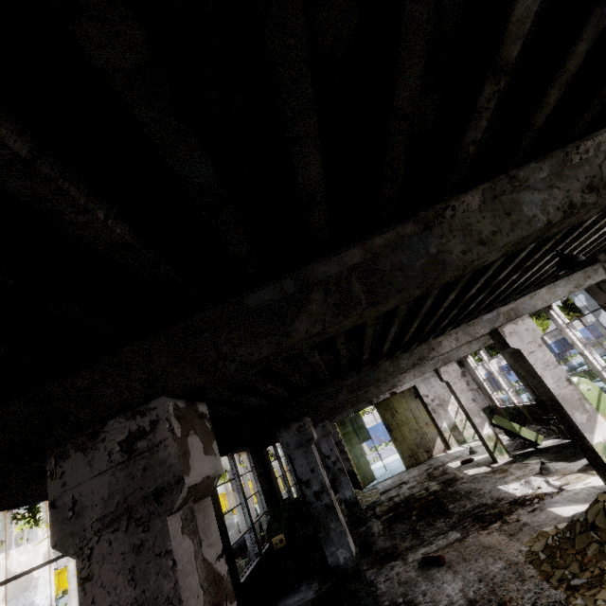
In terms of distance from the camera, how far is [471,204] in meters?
2.06

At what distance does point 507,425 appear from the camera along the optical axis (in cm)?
1163

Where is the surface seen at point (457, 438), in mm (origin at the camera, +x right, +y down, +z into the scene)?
(8830, 7750, 17281)

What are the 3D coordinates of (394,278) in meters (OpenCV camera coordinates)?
(0.62, -0.16, 2.06)

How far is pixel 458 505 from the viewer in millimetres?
9359

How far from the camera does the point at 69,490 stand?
1796 millimetres

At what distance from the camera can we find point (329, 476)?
17.6 m

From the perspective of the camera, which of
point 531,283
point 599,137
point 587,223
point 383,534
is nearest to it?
point 599,137

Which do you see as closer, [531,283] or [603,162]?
[603,162]

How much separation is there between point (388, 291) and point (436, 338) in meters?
6.22

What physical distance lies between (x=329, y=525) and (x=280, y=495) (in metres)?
7.53

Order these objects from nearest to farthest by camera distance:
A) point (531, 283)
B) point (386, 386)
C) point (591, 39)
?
point (591, 39) < point (531, 283) < point (386, 386)

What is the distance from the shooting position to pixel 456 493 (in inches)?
407

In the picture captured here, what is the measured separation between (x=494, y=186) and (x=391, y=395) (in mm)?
18329

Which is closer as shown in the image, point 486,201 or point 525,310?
point 486,201

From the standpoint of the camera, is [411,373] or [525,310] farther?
[411,373]

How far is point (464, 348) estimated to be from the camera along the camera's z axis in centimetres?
1312

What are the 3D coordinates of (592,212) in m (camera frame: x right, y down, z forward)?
(2.13, -0.67, 2.23)

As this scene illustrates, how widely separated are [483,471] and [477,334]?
7.06 m

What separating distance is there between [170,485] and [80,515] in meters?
0.55

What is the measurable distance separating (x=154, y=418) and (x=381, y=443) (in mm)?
38619

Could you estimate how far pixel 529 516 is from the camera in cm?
697

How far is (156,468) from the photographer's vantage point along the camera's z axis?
1.76 metres
